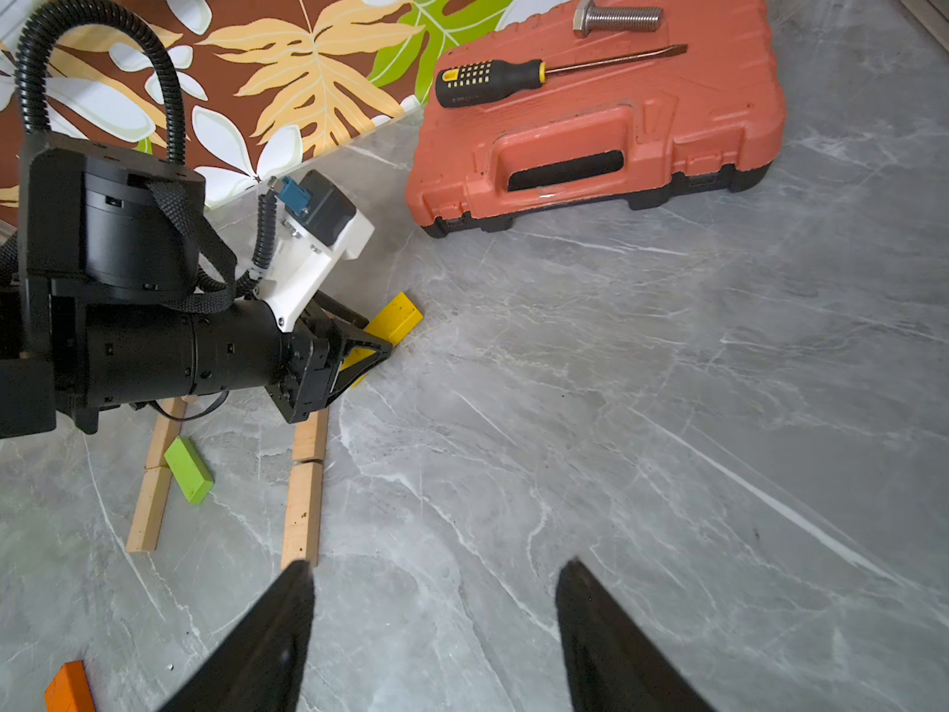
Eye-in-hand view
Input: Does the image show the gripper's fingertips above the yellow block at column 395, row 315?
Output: No.
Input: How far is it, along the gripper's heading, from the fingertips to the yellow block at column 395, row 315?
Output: The approach depth from the fingertips to the yellow block at column 395, row 315 is about 27.5 centimeters.
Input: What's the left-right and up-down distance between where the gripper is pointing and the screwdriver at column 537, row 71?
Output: The end effector points straight at the screwdriver at column 537, row 71 after shifting 8.1 centimeters right and 13.4 centimeters up.
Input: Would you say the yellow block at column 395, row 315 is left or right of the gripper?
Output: In the photo, the yellow block at column 395, row 315 is found to the left of the gripper.
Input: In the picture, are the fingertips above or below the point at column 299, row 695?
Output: The fingertips appear above the point at column 299, row 695 in the picture.
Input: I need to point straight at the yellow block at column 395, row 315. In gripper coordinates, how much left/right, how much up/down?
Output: Aligning the claw with the yellow block at column 395, row 315 in the gripper's own frame takes 3.5 centimeters left and 4.4 centimeters down.
